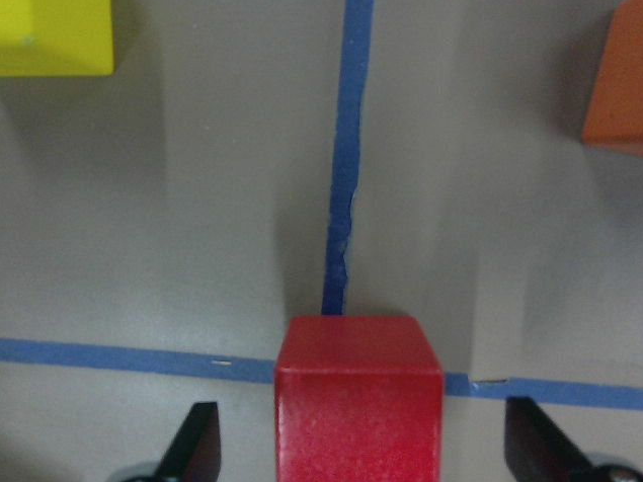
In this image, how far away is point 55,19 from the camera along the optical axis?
0.432 ft

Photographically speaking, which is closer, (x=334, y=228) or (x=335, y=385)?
(x=335, y=385)

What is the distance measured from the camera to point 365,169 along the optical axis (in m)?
0.173

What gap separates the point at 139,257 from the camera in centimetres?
18.1

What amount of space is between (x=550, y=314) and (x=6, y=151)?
215 millimetres

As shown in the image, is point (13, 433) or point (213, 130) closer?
point (213, 130)

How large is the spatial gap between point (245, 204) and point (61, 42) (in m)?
0.076

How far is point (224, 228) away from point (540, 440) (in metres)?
0.123

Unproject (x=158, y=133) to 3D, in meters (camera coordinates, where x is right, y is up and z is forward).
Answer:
(-0.060, 0.040, 0.173)

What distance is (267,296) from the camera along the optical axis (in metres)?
0.182

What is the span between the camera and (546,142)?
169 mm

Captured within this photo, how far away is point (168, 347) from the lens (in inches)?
7.36

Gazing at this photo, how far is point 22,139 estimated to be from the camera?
0.175 metres

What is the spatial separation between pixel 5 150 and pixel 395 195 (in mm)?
147

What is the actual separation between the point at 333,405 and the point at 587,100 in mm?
137

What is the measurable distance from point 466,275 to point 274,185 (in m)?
0.080

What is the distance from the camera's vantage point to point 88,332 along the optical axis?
18.7cm

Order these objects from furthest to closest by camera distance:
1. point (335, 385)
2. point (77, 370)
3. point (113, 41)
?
point (77, 370) > point (113, 41) > point (335, 385)

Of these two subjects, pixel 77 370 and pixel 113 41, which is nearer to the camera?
pixel 113 41

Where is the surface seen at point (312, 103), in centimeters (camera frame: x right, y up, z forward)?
(-0.3, 4.9, 17.0)

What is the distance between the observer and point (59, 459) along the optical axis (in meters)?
0.197

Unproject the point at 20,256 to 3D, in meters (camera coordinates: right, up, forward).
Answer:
(-0.117, -0.006, 0.183)

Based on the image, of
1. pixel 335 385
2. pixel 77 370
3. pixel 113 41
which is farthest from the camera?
pixel 77 370
